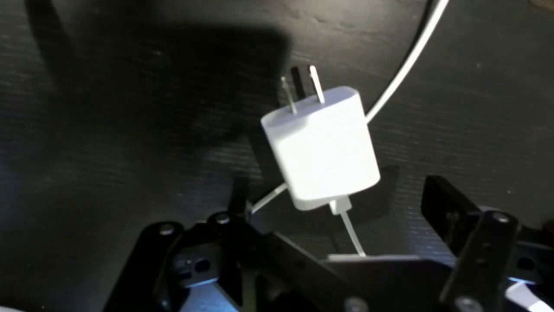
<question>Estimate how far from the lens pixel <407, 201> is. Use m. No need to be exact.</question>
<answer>0.19 m</answer>
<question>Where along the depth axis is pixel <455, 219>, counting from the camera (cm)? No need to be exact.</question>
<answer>13 cm</answer>
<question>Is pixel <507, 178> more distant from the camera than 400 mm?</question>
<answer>No</answer>
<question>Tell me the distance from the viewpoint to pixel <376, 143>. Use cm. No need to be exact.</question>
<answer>17 cm</answer>
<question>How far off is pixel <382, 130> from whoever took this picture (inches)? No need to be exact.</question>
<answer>7 in</answer>
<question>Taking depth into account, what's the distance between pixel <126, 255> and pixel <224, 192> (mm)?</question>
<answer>65 mm</answer>
